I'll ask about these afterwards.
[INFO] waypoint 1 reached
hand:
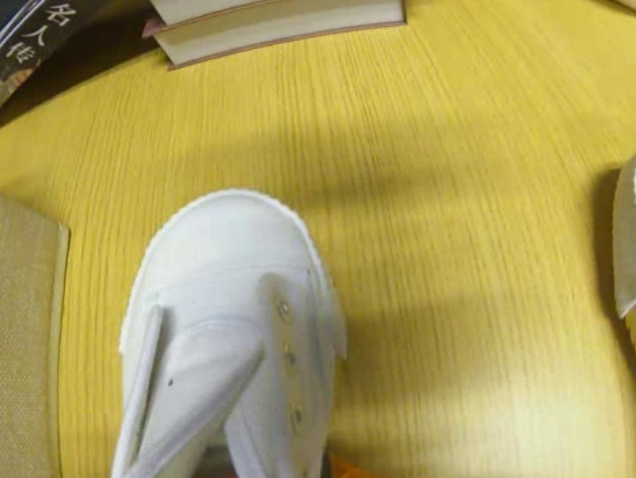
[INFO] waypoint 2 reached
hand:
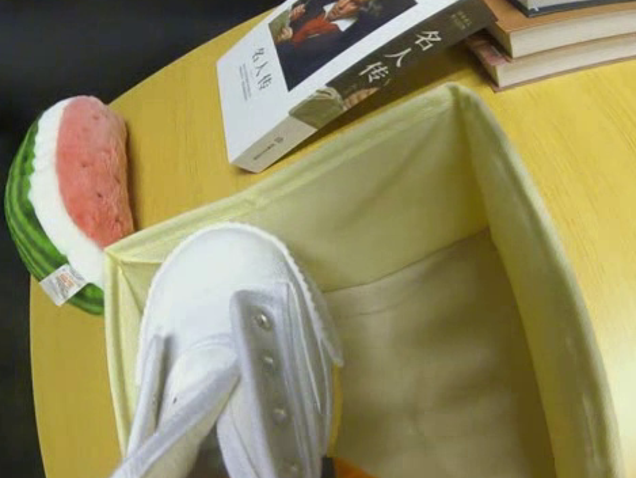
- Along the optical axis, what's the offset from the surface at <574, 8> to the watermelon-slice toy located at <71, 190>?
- 13.6 cm
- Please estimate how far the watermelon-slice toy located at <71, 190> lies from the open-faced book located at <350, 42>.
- 30.2 cm
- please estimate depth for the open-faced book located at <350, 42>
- 32.1 cm
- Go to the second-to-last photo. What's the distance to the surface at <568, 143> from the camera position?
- 20.5 cm
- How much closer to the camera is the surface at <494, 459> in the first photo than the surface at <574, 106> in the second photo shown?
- 17.2 cm
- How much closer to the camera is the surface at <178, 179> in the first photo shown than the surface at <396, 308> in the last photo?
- 7.4 cm
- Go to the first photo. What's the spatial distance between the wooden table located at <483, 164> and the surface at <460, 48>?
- 10.7 cm
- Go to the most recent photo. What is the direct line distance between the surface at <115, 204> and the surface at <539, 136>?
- 41.0 cm
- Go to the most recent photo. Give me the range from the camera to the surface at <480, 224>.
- 29.5 cm
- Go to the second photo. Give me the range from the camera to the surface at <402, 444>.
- 28.5 cm
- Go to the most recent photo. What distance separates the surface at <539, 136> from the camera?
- 32.6 cm
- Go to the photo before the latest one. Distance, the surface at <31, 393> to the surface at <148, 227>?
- 12.3 cm
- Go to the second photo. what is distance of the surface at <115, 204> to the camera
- 43.5 cm
